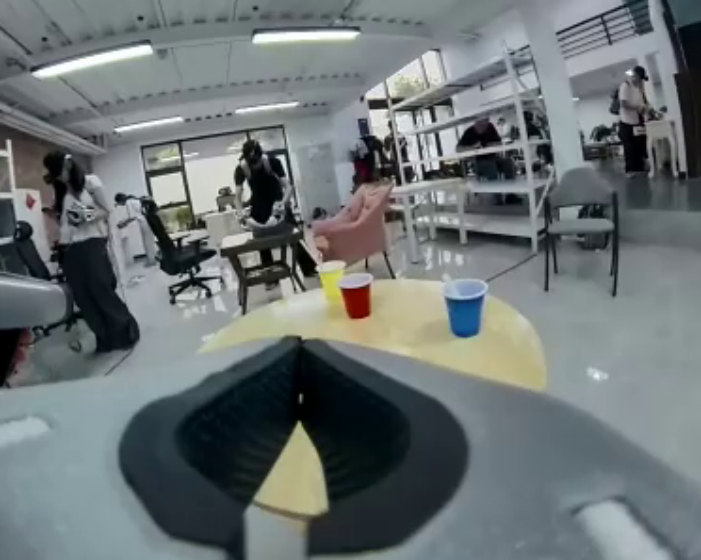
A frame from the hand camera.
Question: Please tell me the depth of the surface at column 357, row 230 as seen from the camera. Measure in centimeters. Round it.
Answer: 241 centimeters

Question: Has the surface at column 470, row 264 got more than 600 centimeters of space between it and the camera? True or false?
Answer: False

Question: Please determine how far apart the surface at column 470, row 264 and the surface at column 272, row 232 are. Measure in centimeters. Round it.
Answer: 187 centimeters

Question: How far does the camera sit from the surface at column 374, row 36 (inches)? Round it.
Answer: 112 inches

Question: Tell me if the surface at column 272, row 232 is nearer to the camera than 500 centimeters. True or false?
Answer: True

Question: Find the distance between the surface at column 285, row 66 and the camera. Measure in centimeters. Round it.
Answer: 357 centimeters

